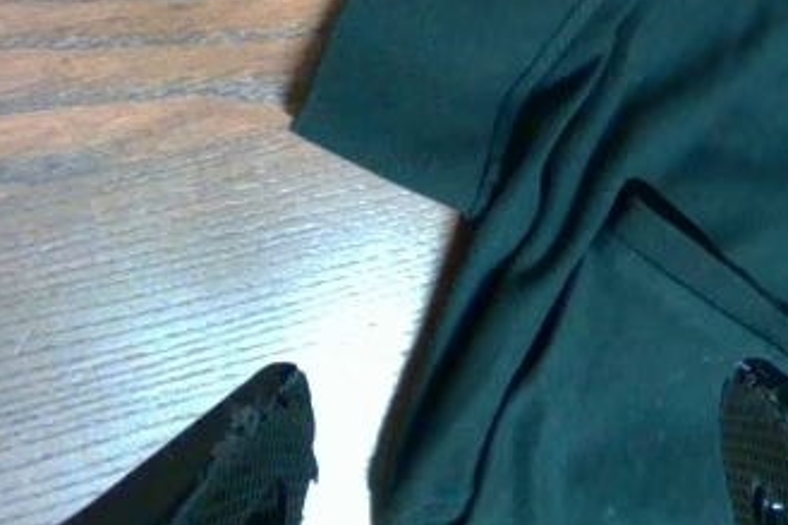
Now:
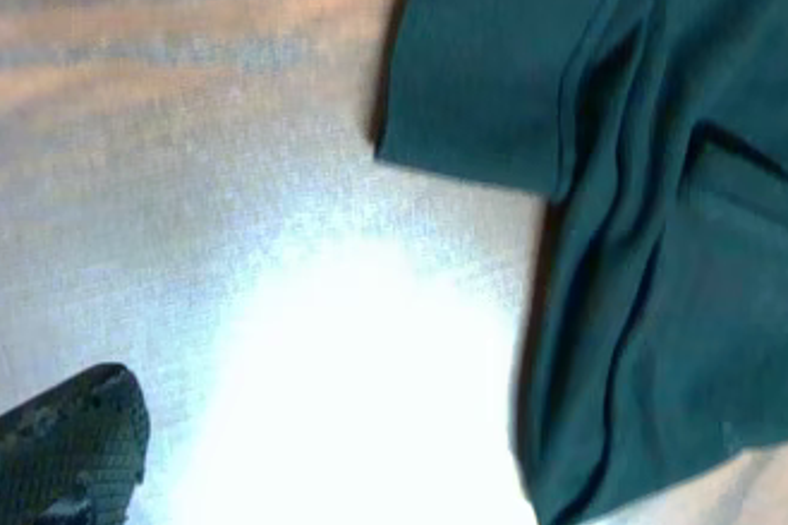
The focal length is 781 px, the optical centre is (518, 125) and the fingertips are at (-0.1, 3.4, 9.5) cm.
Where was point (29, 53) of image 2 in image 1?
[131, 89]
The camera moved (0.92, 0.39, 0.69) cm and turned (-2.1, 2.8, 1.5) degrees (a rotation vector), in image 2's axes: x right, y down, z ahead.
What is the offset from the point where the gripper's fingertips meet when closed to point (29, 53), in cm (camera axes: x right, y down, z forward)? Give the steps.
Match in image 1: (131, 89)
Lens distortion: small
Corrected for the turn = (131, 89) rotated by (2.1, -2.8, -1.5) degrees = (80, 70)
Parallax in x = 80 - 29 = 51 px
Pixels from centre = 80 - 518 = -438 px
Depth = (focal length · move right - pixels from centre · move ahead) / parallax = (781 · 0.92 - (-438) · 0.69) / 51 = (718.52 - (-302.22)) / 51 = 1020.74 / 51 = 20.0 cm
Right of the camera ≈ -12.7 cm
Down from the camera ≈ -1.9 cm
From the fingertips = (right, down, depth) - fingertips = (-12.7, -1.9, 20.0) - (-0.1, 3.4, 9.5) = (-12.6, -5.3, 10.5) cm
If I closed now, would that point be between the fingertips? no
